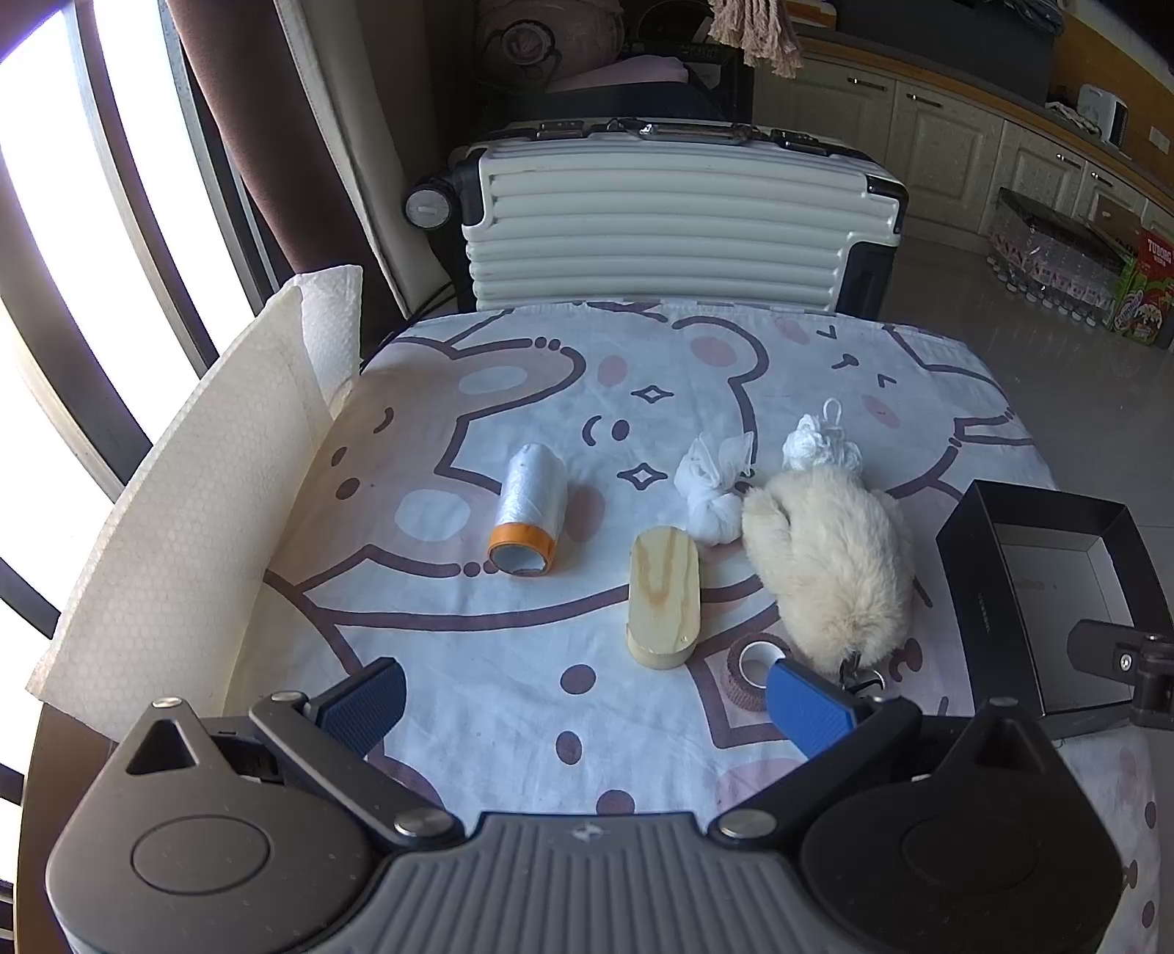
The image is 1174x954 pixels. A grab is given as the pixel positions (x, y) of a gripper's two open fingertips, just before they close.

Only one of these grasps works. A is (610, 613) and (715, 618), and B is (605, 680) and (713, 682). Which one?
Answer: A

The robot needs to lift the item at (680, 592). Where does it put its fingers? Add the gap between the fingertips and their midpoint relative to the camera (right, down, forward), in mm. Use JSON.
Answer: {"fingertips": [[613, 600], [713, 605]], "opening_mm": 65, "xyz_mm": [51, 43, 349]}

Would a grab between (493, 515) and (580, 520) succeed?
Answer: Yes

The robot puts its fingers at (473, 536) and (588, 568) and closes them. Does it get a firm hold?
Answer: Yes

